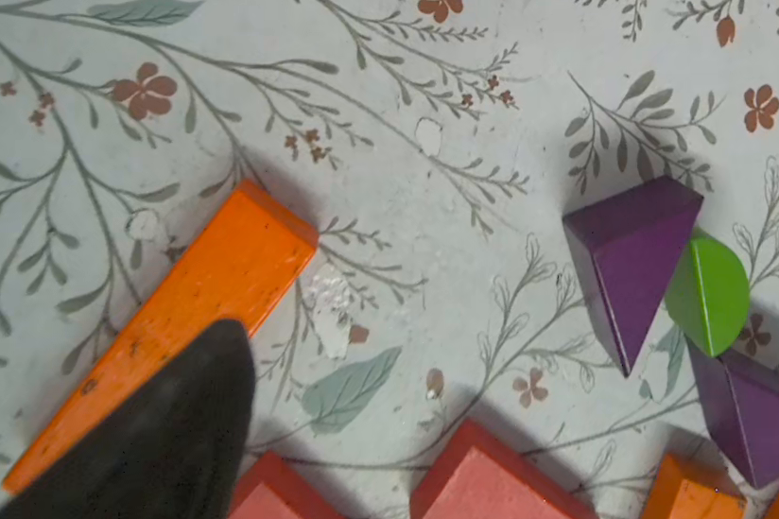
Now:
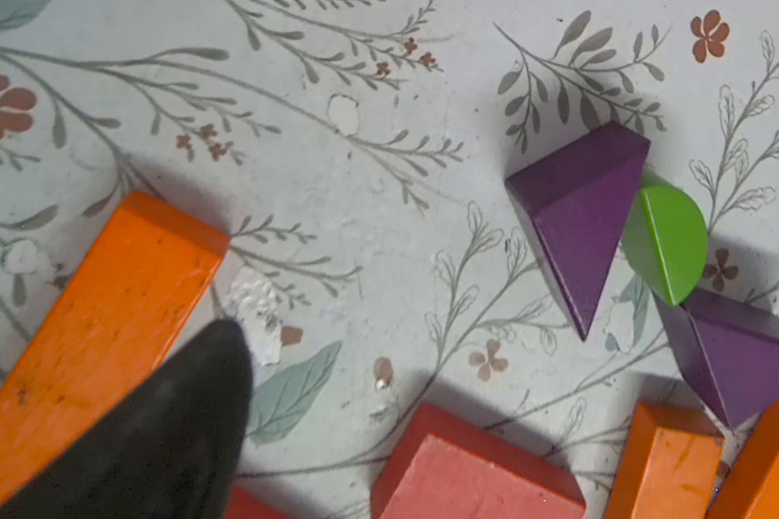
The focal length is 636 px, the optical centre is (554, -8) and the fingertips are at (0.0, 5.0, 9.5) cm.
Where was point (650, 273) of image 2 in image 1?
[691, 324]
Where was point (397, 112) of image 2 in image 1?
[475, 140]
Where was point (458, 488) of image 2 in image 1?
[493, 505]
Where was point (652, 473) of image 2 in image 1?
out of view
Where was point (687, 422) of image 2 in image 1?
[712, 480]
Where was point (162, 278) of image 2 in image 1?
[262, 260]
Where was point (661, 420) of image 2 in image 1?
[687, 472]
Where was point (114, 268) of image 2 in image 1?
[225, 246]
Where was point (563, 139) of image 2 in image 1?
[619, 186]
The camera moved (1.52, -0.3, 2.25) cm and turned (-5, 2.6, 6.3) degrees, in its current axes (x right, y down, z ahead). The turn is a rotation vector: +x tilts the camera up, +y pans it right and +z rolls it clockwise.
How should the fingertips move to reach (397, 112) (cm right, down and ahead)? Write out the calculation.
In image 1: (475, 140)
Lens distortion: small
With the camera's turn undone = (475, 140) rotated by (5, -2.6, -6.3) degrees = (461, 93)
Disparity in x = 461 − 397 = 64 px
Pixels from centre = 461 − 554 = -93 px
Depth = (focal length × move right − pixels from centre × move ahead) / disparity = (636 × 1.52 − (-93) × 2.25) / 64 = (966.72 − (-209.25)) / 64 = 1175.97 / 64 = 18.4 cm
Right of the camera ≈ -4.5 cm
Down from the camera ≈ 3.2 cm
From the fingertips = (right, down, depth) − fingertips = (-4.5, 3.2, 18.4) − (0.0, 5.0, 9.5) = (-4.5, -1.8, 8.9) cm
Between the fingers? no
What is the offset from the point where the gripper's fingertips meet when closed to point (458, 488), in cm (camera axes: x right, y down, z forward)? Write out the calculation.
In image 1: (493, 505)
Lens distortion: small
With the camera's turn undone = (493, 505) rotated by (5, -2.6, -6.3) degrees = (519, 426)
Disparity in y = 426 − 488 = -62 px
Pixels from centre = 426 − (-8) = 434 px
Depth = (focal length × move down − pixels from centre × move ahead) / disparity = (636 × (-0.3) − 434 × 2.25) / (-62) = (-190.8 − 976.5) / (-62) = -1167.3 / (-62) = 18.8 cm
Right of the camera ≈ -2.8 cm
Down from the camera ≈ 13.7 cm
From the fingertips = (right, down, depth) − fingertips = (-2.8, 13.7, 18.8) − (0.0, 5.0, 9.5) = (-2.8, 8.7, 9.3) cm
Between the fingers? no
